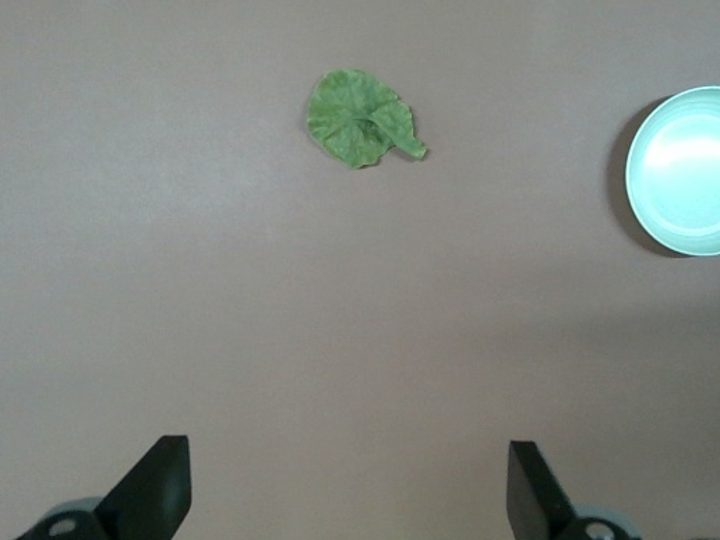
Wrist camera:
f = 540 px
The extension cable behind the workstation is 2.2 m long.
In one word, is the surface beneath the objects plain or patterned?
Plain
Work out how far pixel column 415, row 297 is from the camera's viewpoint. [inches] No need to be exact. Just the number.
26
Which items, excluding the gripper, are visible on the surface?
A leaf and a round dish
What is the depth value of the lettuce at pixel column 363, row 117? [inches] No need to be exact. Just the number.
25
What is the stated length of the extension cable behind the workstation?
2.2 m
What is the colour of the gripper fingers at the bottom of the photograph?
Black
